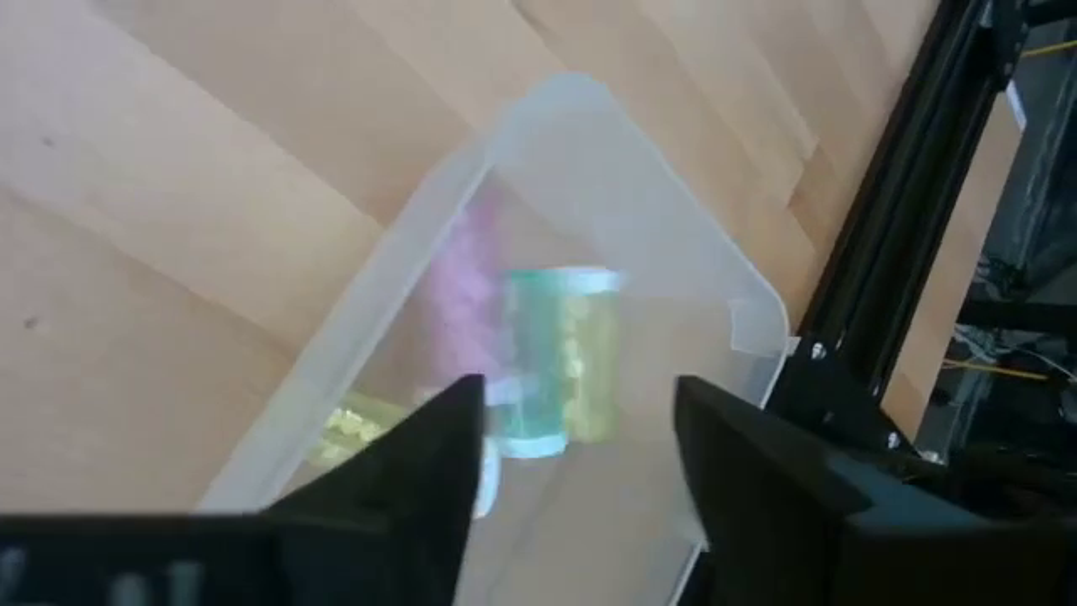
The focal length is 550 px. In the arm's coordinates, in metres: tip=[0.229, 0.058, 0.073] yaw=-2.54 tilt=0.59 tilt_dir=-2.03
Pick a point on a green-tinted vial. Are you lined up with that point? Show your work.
Green-tinted vial: at (561, 357)
Where the gripper would land: (430, 336)
Gap right in the picture: about 0.050 m
Gap up in the picture: about -0.010 m
Picture right, in the arm's axes = (cos(yaw), sin(yaw)) = (cos(-2.54), sin(-2.54)) = (-0.824, -0.566)
Picture up, in the arm's axes = (-sin(yaw), cos(yaw)) = (0.566, -0.824)
Move = gap right * picture right + gap up * picture up = 0.050 * (-0.824, -0.566) + (-0.010) * (0.566, -0.824) = (-0.047, -0.020) m
New position = tip + move = (0.229, 0.058) + (-0.047, -0.020) = (0.182, 0.038) m
Distance to move = sqrt((-0.047)^2 + (-0.020)^2) = 0.051 m
Lined up (within 0.02 m)? 0.051 >= 0.02, so no
